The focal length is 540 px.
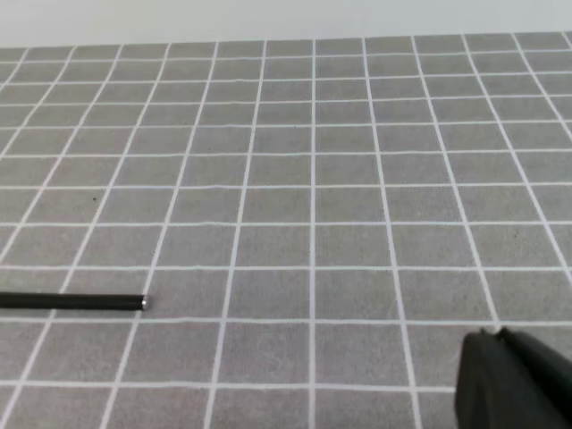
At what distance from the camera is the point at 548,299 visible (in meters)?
0.286

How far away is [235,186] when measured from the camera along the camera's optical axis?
363 millimetres

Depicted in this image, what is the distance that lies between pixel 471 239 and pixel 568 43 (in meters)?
0.322

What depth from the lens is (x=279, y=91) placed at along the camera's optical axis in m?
0.460

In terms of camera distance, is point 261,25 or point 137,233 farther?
point 261,25

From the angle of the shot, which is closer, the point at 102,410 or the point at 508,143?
the point at 102,410

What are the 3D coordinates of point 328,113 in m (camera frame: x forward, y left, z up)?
(0.431, -0.041, 0.093)

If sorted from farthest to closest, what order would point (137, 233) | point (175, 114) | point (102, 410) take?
point (175, 114) > point (137, 233) > point (102, 410)

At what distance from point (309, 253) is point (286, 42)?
0.297 metres

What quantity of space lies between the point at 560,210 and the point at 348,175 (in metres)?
0.133

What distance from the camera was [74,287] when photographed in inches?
11.71

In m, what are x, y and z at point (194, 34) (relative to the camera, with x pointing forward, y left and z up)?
(0.528, 0.079, 0.189)

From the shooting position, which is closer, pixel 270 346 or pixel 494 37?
pixel 270 346

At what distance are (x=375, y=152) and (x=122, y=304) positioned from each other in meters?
0.206

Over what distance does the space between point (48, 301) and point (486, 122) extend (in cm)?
32.6

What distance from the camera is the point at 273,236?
1.063ft

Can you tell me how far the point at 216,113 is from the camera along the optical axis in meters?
0.435

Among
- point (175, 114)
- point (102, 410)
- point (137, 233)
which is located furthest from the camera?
point (175, 114)

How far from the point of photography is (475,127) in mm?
407

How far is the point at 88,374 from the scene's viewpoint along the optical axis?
0.854 ft

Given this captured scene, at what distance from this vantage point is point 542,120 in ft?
1.356

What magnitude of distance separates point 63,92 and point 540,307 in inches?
15.67

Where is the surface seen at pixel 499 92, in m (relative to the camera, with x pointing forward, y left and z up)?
(0.449, -0.182, 0.113)
